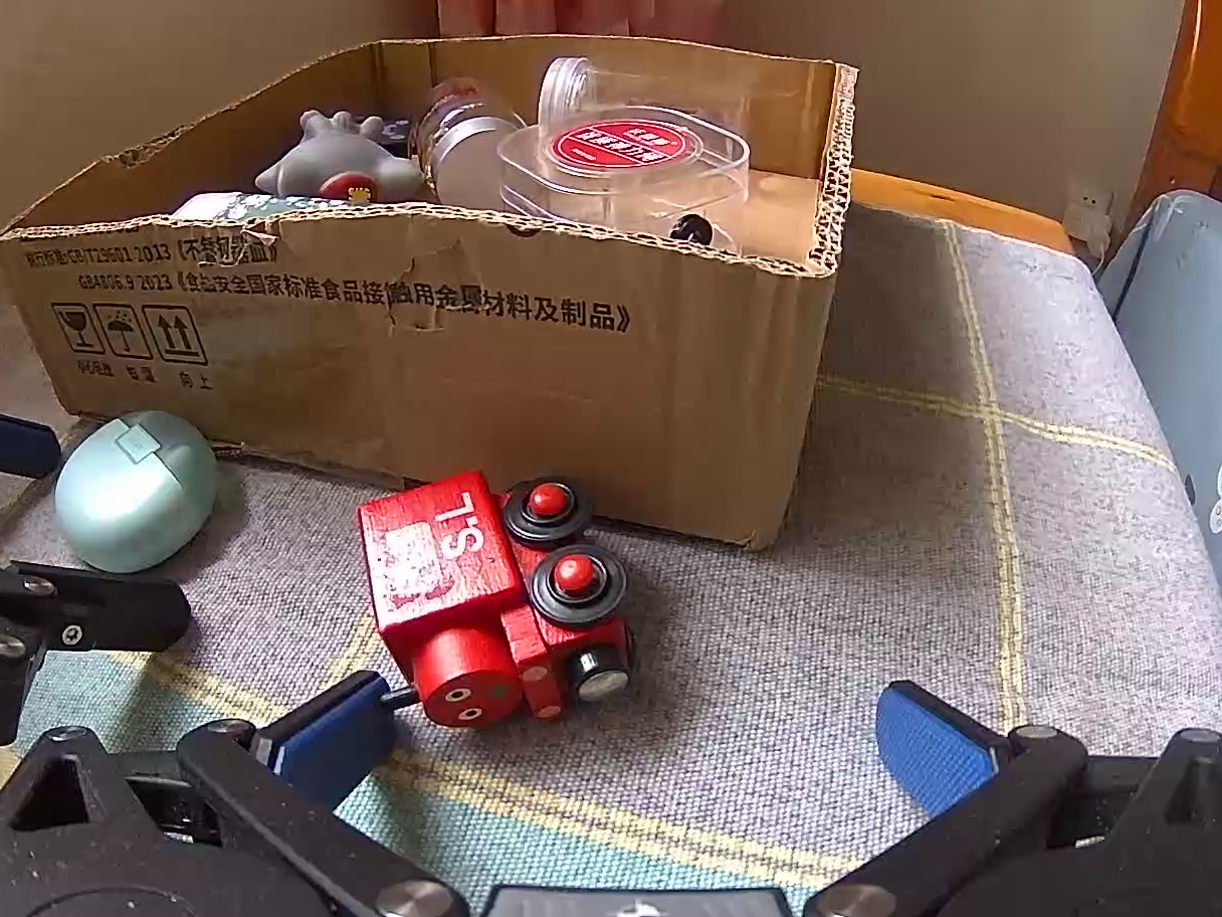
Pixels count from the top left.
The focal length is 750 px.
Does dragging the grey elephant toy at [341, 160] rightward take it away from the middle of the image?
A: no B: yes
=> A
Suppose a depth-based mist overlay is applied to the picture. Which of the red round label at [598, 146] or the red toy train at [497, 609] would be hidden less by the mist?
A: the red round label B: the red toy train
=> B
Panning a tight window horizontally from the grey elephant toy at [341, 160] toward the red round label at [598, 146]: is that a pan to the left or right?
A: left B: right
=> B
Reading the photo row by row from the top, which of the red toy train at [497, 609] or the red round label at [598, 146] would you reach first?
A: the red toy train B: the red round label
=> B
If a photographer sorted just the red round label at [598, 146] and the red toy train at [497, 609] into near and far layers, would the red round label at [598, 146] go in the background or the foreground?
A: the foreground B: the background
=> B
